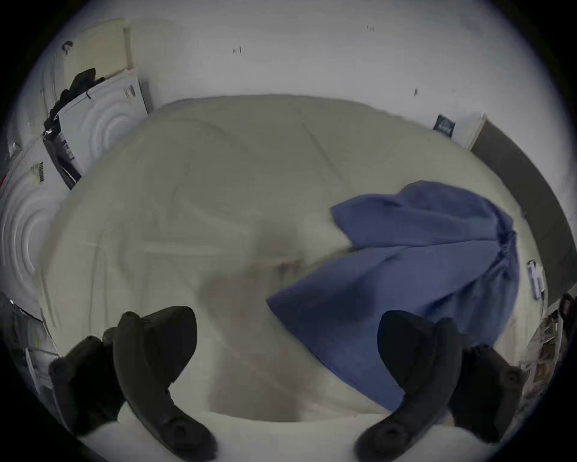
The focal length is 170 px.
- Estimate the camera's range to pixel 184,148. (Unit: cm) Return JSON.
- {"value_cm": 29.1}
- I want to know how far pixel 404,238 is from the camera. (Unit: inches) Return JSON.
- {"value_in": 7.0}
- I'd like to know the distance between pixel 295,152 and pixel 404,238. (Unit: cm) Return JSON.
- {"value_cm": 22.2}
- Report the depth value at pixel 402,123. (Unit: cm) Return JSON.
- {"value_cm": 54.8}
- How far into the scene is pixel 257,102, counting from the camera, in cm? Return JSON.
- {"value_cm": 51.6}
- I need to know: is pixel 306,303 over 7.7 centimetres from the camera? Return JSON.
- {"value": true}
